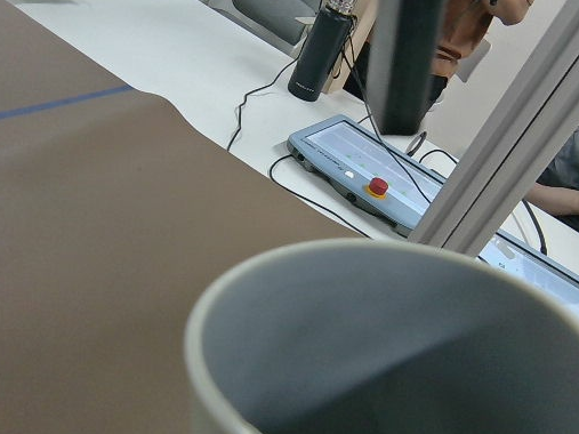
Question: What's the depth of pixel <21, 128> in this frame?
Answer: About 49.5 centimetres.

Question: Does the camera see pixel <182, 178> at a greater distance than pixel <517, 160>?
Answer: Yes.

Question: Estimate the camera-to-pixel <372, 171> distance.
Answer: About 88.2 centimetres.

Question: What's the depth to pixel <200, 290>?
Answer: About 42.1 centimetres.

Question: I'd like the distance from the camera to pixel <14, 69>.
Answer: About 56.8 centimetres.

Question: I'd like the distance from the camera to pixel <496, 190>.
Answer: About 45.0 centimetres.

